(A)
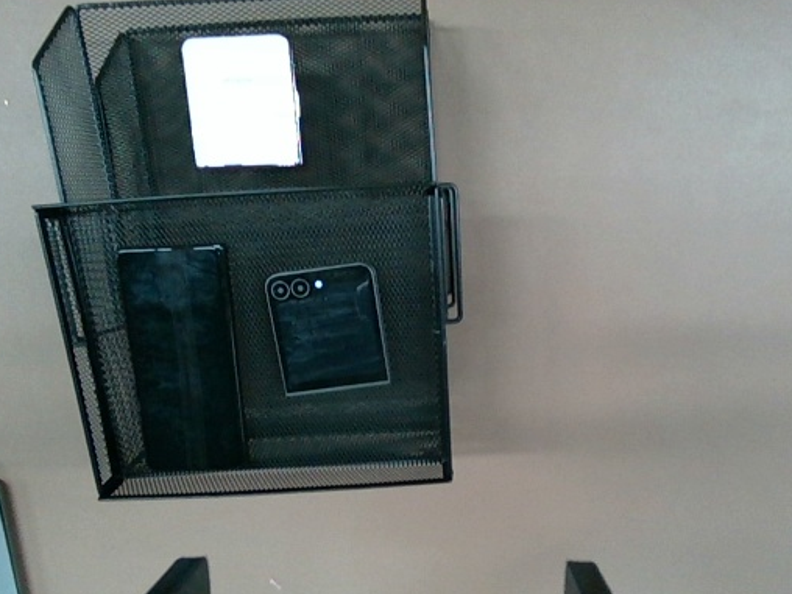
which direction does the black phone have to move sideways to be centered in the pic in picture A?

right

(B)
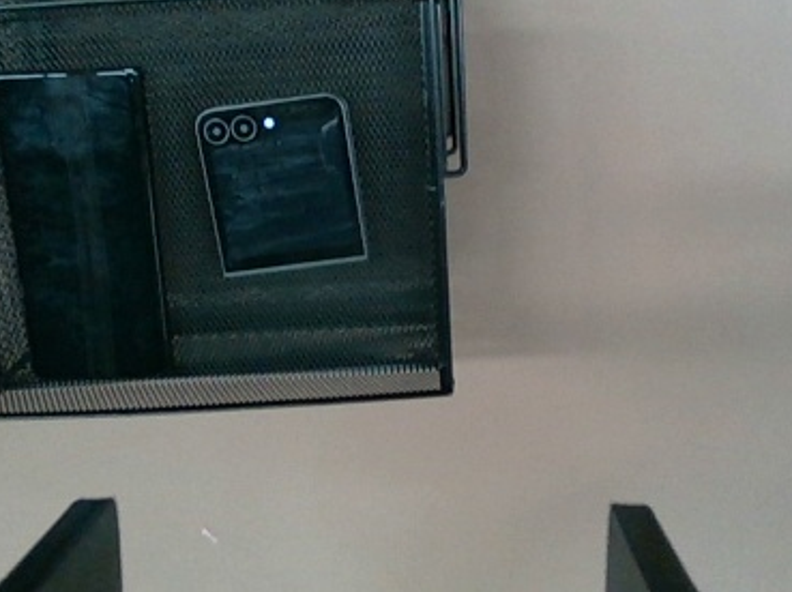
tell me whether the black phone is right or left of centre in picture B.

left

